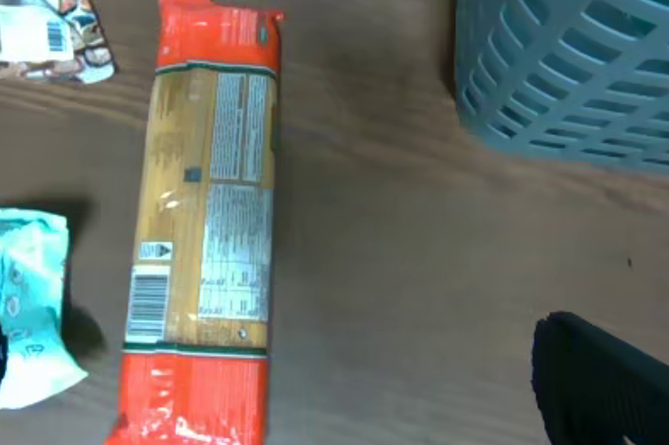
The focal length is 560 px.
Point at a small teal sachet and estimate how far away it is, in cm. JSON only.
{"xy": [23, 295], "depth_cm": 32.8}
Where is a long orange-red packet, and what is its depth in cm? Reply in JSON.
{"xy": [212, 227], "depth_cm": 33.8}
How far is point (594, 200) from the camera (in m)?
0.377
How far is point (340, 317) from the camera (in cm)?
35.1
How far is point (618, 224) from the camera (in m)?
0.371
